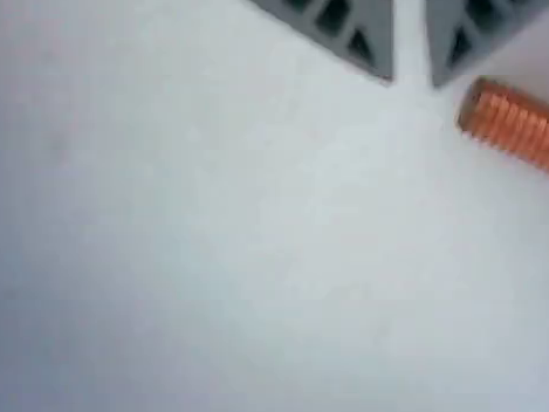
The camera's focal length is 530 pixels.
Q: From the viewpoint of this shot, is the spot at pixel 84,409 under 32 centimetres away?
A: Yes
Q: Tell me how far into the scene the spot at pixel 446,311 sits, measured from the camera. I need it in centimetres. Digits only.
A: 17.9
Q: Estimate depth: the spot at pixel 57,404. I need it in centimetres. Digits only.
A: 16.4
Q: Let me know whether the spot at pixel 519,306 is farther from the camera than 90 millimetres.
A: Yes
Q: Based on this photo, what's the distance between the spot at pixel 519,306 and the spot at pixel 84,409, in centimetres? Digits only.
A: 14.3
